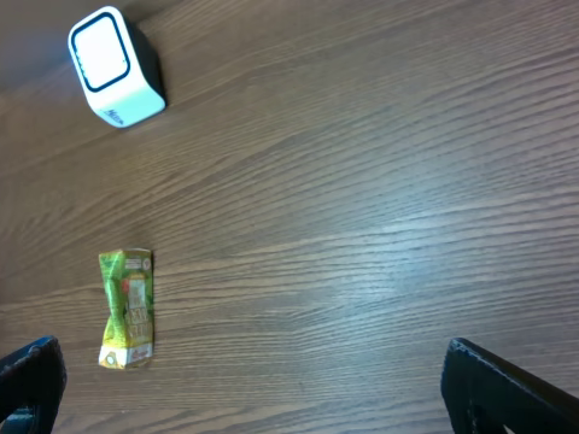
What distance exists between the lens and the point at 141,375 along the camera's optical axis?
0.459 meters

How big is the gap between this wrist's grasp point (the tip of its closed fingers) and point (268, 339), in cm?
33.8

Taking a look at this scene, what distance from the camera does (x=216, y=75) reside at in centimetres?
50.0

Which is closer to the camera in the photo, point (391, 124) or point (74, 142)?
point (391, 124)

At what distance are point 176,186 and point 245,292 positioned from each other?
16.5cm

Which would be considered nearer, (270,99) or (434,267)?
(434,267)

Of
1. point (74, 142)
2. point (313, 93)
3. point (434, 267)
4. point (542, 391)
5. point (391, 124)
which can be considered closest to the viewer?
point (542, 391)

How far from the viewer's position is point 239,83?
487mm

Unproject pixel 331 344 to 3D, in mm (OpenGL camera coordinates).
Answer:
(41, -127, -397)

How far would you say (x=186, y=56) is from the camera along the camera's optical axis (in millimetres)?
523

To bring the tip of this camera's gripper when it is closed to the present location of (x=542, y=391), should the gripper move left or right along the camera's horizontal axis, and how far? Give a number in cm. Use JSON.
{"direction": "right", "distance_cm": 5.2}

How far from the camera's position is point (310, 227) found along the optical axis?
0.425 meters

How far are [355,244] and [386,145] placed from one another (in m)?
0.107

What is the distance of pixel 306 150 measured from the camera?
44.2cm

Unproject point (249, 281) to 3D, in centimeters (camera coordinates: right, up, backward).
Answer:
(-4.6, -7.2, -43.7)

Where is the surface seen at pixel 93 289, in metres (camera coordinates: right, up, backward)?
(-0.265, -0.099, -0.504)

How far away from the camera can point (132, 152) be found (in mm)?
523

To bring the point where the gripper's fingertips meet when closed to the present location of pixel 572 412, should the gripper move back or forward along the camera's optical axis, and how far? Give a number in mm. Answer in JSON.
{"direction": "back", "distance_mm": 30}

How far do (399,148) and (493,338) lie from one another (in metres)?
0.194

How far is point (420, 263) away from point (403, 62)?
8.35 inches

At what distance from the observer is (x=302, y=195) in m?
0.434

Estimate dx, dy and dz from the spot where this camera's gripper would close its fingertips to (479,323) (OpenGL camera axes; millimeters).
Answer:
(176, -60, -267)

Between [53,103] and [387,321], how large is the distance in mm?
593

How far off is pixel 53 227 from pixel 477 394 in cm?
60.6

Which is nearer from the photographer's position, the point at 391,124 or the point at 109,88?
the point at 391,124

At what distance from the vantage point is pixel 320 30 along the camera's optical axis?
463 millimetres

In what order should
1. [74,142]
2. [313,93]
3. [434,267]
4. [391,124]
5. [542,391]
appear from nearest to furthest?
[542,391] → [434,267] → [391,124] → [313,93] → [74,142]
